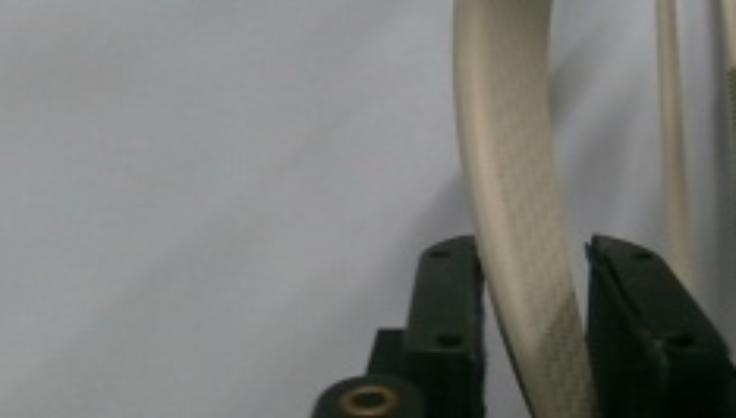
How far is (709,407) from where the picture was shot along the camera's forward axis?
0.070 meters

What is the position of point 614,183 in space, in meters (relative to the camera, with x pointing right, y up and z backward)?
(0.067, 0.007, -0.179)

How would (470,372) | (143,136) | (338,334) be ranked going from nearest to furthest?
(470,372)
(338,334)
(143,136)

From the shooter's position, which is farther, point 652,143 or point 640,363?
point 652,143

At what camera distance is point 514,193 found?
84mm

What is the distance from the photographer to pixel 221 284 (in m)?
0.154

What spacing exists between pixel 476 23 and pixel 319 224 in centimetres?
8.8

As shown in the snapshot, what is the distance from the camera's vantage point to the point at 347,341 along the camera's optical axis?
0.491ft

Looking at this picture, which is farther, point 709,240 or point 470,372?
point 709,240

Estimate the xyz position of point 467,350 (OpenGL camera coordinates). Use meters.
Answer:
(0.011, -0.016, -0.075)

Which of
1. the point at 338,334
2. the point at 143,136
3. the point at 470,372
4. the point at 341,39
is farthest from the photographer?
the point at 341,39

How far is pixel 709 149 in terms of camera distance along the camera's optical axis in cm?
18.9

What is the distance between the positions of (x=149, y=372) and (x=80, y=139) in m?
0.060

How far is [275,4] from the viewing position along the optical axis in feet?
0.649

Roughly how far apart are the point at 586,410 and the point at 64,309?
110mm

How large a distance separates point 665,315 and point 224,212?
10.9cm

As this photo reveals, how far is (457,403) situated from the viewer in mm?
74

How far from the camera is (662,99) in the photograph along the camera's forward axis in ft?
0.643

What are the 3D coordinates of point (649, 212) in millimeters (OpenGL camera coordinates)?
(75, -1, -175)

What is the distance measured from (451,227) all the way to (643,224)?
2.07 inches

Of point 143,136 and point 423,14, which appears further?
point 423,14

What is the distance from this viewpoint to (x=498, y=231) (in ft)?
0.272

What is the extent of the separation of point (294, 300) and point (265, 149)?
0.040 meters
